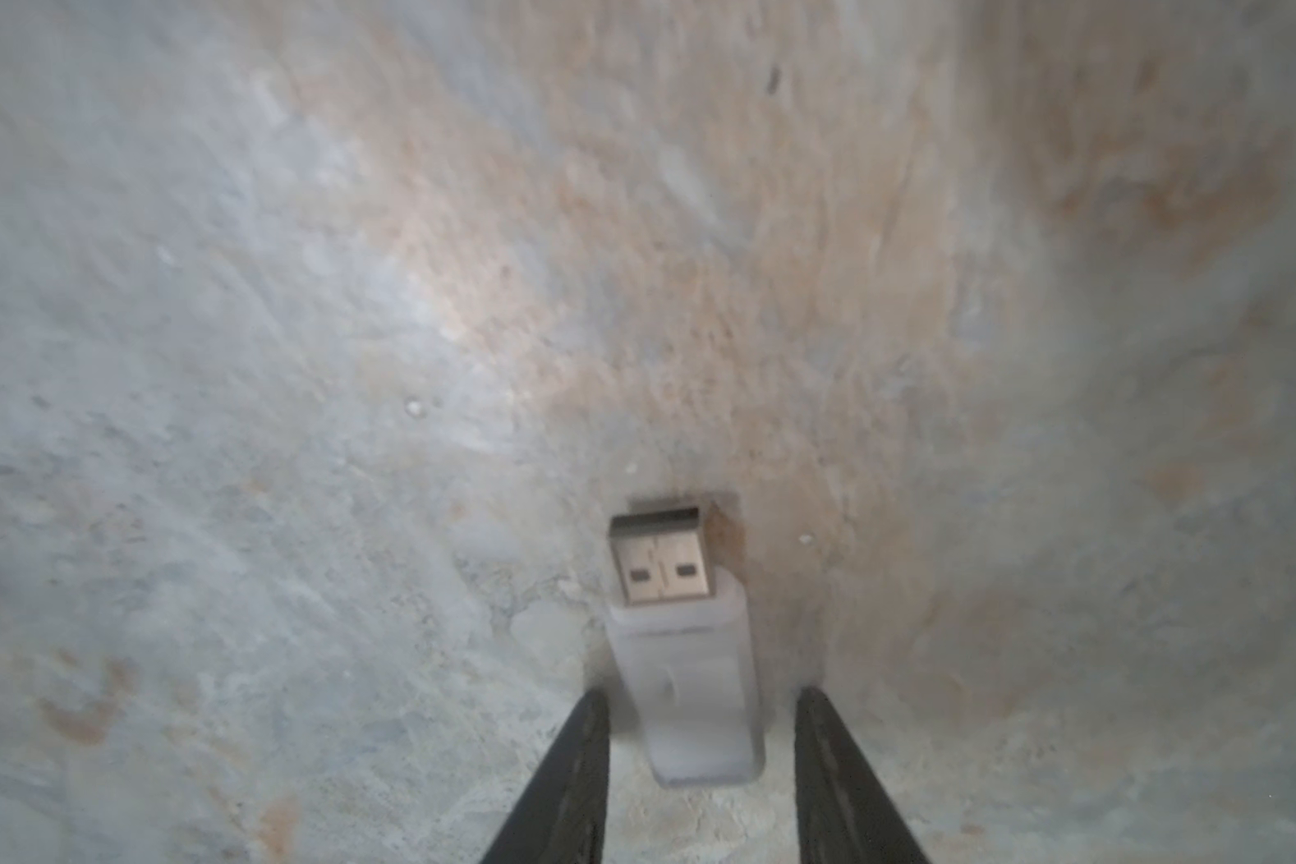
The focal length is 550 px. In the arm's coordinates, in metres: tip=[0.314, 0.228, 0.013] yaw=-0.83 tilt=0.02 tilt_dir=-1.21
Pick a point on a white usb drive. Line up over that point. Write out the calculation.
White usb drive: at (686, 673)
Spot straight below the gripper: (703, 715)
Offset right in the image: about -0.003 m
Offset up in the image: about 0.013 m
Image right, in the arm's axes = (cos(yaw), sin(yaw)) = (cos(-0.83), sin(-0.83)) = (0.675, -0.738)
Image up, in the arm's axes = (-sin(yaw), cos(yaw)) = (0.738, 0.675)
Move = offset right * image right + offset up * image up = -0.003 * (0.675, -0.738) + 0.013 * (0.738, 0.675) = (0.008, 0.011) m
Target = tip + move = (0.314, 0.228) + (0.008, 0.011) = (0.322, 0.239) m
Distance to move = sqrt(0.008^2 + 0.011^2) = 0.014 m
Lined up before the move (within 0.02 m)? 0.014 < 0.02, so yes
